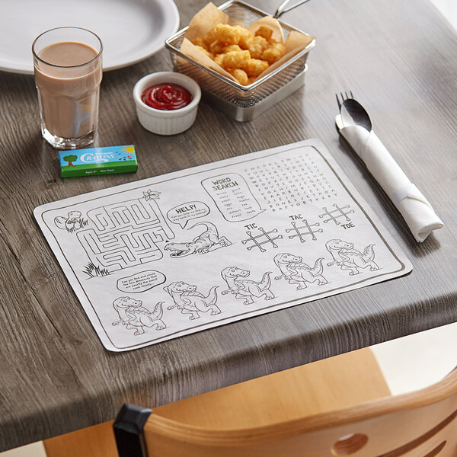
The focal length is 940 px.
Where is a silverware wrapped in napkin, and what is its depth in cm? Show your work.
Position in the image: (387, 169)
Opposite edges: (337, 96), (429, 233)
Apparent span = sqrt((429 - 337)^2 + (233 - 96)^2) = 165 px
Physical span: about 18.0 cm
Distance = focal length * physical span / apparent span = 940 * 18.0 / 165 = 102.5 cm
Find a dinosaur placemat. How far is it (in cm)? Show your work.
Position in the image: (217, 243)
Opposite edges: (62, 267), (378, 222)
Apparent span = sqrt((378 - 62)^2 + (267 - 222)^2) = 319 px
Physical span: about 32.8 cm
Distance = focal length * physical span / apparent span = 940 * 32.8 / 319 = 96.7 cm
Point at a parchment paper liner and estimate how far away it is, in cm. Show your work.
Position in the image: (222, 17)
Opposite edges: (184, 34), (308, 43)
Apparent span = sqrt((308 - 184)^2 + (43 - 34)^2) = 124 px
Physical span: about 14.8 cm
Distance = focal length * physical span / apparent span = 940 * 14.8 / 124 = 112.2 cm
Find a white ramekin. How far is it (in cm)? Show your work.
Position in the image: (164, 116)
Opposite edges: (142, 125), (194, 81)
Apparent span = sqrt((194 - 142)^2 + (125 - 81)^2) = 68 px
Physical span: about 7.8 cm
Distance = focal length * physical span / apparent span = 940 * 7.8 / 68 = 107.8 cm
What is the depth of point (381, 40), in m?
1.22
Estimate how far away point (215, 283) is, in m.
0.93
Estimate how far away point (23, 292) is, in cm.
91.1
